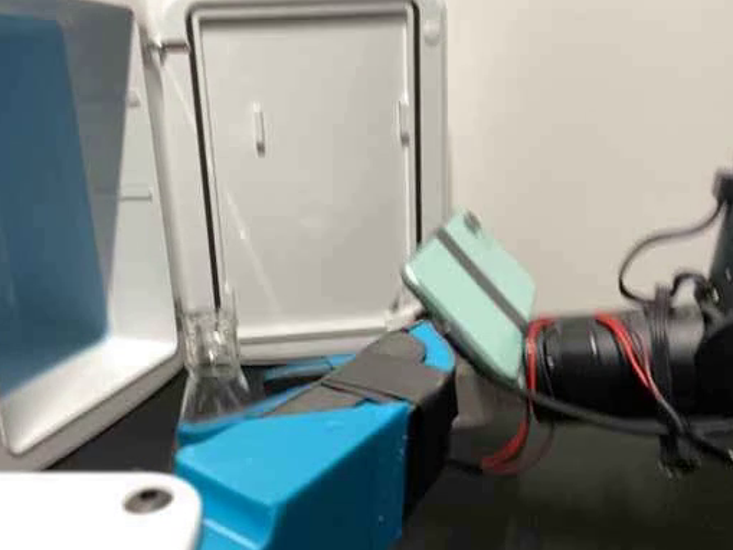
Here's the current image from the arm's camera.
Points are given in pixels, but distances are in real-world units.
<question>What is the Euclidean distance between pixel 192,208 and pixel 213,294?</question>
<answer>About 89 mm.</answer>
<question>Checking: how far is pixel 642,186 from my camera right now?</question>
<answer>That's 702 mm.</answer>
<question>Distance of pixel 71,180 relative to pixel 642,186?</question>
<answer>582 mm or so.</answer>
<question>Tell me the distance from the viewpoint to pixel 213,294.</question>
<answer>It's 636 mm away.</answer>
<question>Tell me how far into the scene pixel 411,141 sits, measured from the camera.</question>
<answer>The depth is 617 mm.</answer>
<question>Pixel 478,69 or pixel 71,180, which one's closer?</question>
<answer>Pixel 71,180 is closer to the camera.</answer>
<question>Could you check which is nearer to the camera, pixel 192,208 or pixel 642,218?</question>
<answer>Going with pixel 192,208.</answer>
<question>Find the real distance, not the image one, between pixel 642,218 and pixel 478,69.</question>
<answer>The distance is about 237 mm.</answer>
